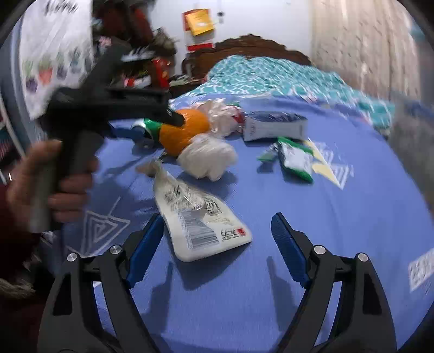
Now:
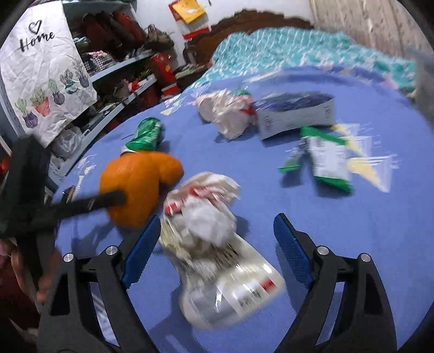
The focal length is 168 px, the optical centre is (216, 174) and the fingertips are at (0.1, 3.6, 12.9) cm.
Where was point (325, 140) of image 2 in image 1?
[297, 147]
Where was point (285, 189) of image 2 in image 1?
[261, 173]
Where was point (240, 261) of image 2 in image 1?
[221, 212]
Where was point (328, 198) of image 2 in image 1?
[293, 184]
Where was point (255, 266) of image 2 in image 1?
[232, 218]
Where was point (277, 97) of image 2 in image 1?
[264, 111]
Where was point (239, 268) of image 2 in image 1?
[219, 216]
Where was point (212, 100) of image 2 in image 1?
[211, 103]
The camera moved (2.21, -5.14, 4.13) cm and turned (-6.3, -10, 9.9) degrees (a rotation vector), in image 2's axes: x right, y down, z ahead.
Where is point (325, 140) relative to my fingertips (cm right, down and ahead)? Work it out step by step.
Match in image 1: (297, 147)
Lens distortion: large, but it has little effect on this depth
Corrected for the turn = (297, 147) rotated by (6.3, 10, -9.9) degrees = (331, 105)
Disparity in y = 105 − 140 = -35 px
Pixels from centre = 105 − 174 = -69 px
Depth = (focal length × move down − pixels from centre × move ahead) / disparity = (168 × (-5.14) − (-69) × 4.13) / (-35) = (-863.52 − (-284.97)) / (-35) = -578.55 / (-35) = 16.5 cm
Right of the camera ≈ 12.9 cm
Down from the camera ≈ -4.1 cm
Offset = (right, down, depth) − fingertips = (12.9, -4.1, 16.5) − (0.1, 3.6, 12.9) = (12.8, -7.7, 3.6) cm
Between the fingers? no
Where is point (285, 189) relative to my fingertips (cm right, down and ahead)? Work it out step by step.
Match in image 1: (261, 173)
Lens distortion: small
Corrected for the turn = (261, 173) rotated by (6.3, 10, -9.9) degrees = (292, 143)
Disparity in y = 143 − 189 = -46 px
Pixels from centre = 143 − 174 = -31 px
Depth = (focal length × move down − pixels from centre × move ahead) / disparity = (168 × (-5.14) − (-31) × 4.13) / (-46) = (-863.52 − (-128.03)) / (-46) = -735.49 / (-46) = 16.0 cm
Right of the camera ≈ 7.0 cm
Down from the camera ≈ 1.4 cm
Offset = (right, down, depth) − fingertips = (7.0, 1.4, 16.0) − (0.1, 3.6, 12.9) = (6.9, -2.2, 3.1) cm
Between the fingers? no
